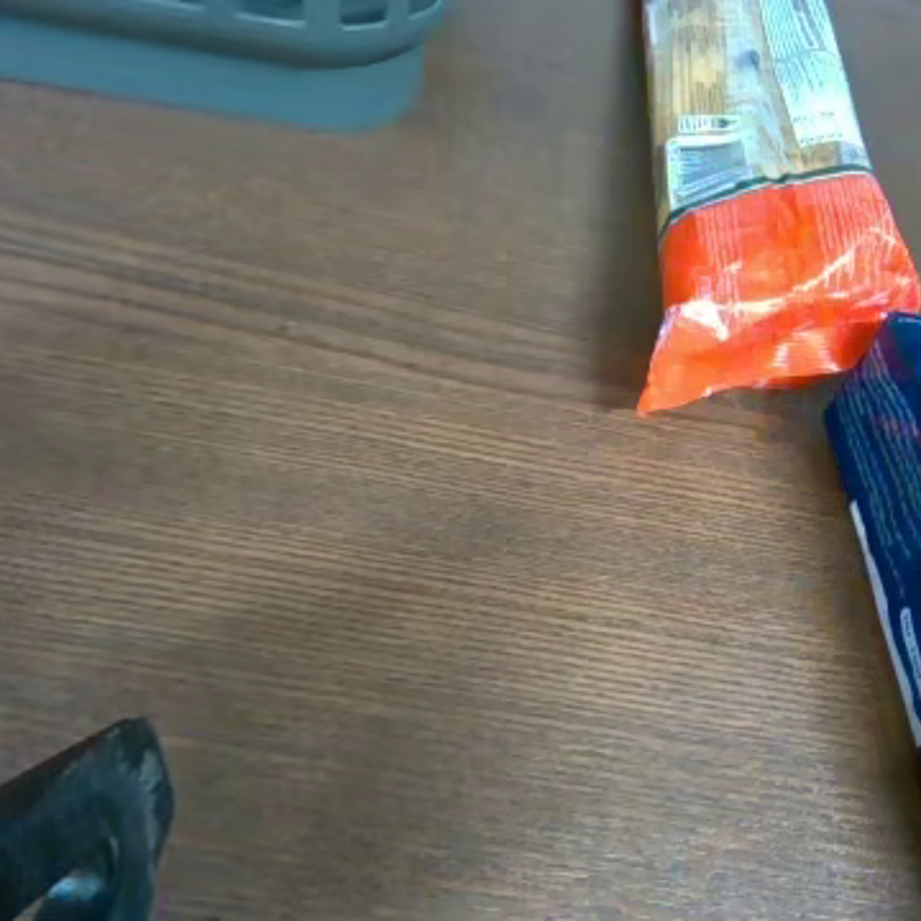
How far away along the pointing direction is the packet at pixel 789,269 from the gripper fingertips (meters)? Number only.
0.165
Compute the x-y correction (gripper frame, no approach) needed to point the gripper at the packet at pixel 789,269. (Unit: meters) Number only. Count right and down as positive.
[+0.058, -0.022]
